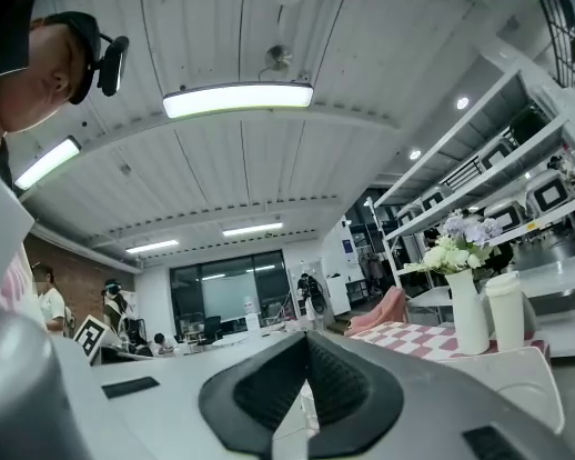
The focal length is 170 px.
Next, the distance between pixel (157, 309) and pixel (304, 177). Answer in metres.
5.31m.
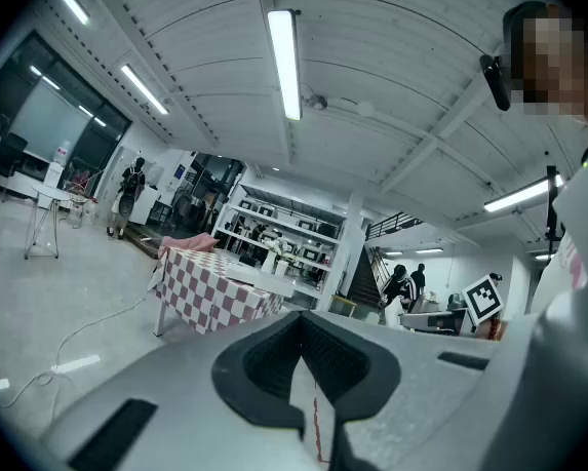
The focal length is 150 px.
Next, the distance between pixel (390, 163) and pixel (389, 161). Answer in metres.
0.04m.
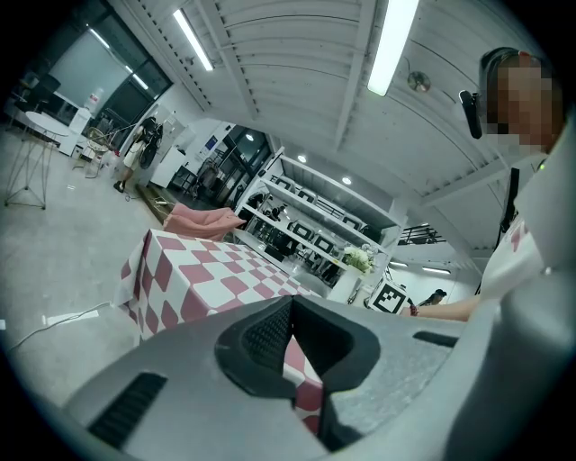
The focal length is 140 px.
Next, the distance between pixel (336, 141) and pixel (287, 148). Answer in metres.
5.55m.
